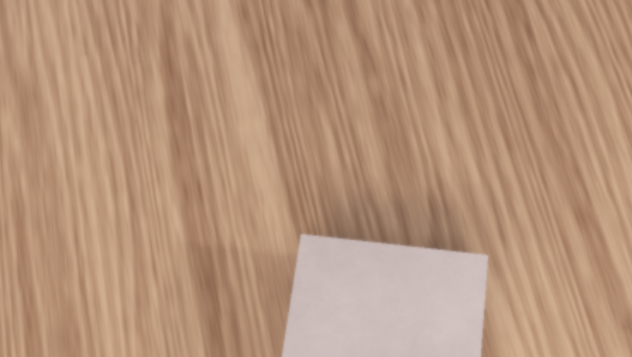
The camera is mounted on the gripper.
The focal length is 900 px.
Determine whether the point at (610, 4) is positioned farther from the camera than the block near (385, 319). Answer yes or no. yes
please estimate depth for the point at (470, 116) about 31.6 centimetres
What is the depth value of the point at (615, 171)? about 30.5 centimetres
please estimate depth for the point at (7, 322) about 29.9 centimetres
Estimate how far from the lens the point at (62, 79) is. about 33.1 centimetres
